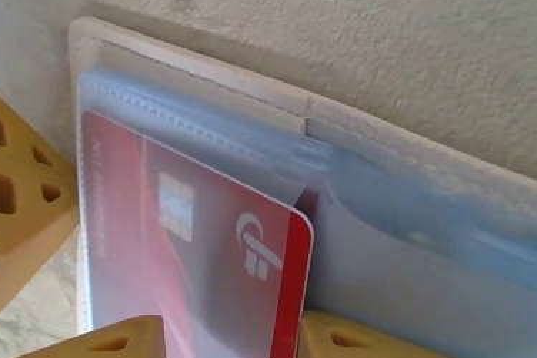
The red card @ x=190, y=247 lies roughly 0.018 meters from the fingertips.
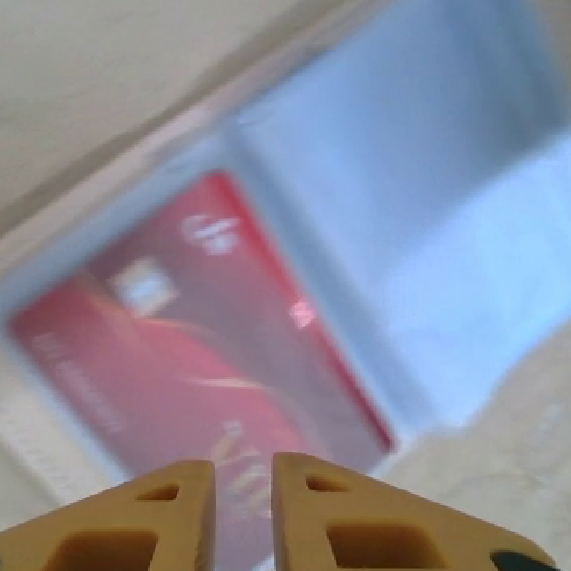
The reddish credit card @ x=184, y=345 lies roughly 0.044 meters from the fingertips.
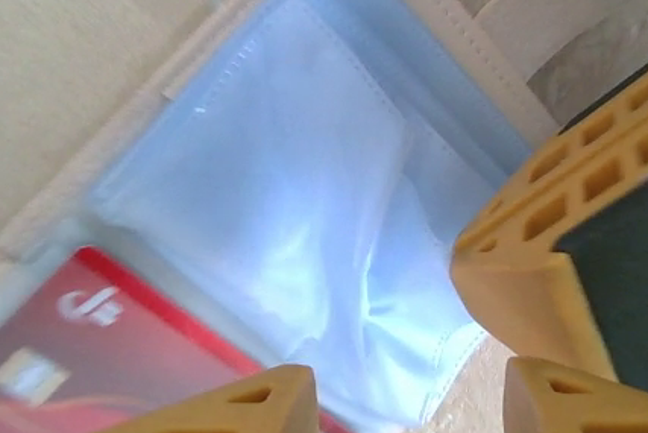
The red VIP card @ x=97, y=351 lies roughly 0.073 meters from the fingertips.
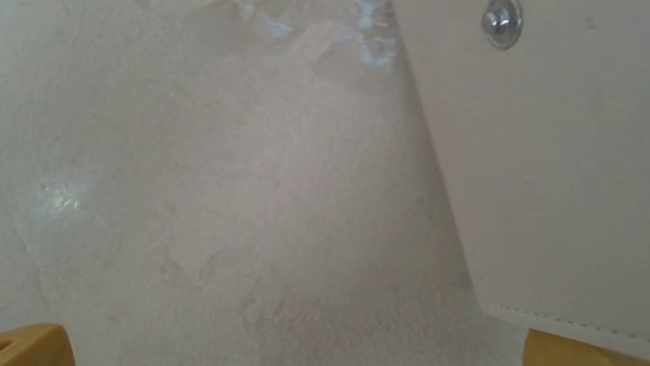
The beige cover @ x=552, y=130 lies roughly 0.061 meters from the fingertips.
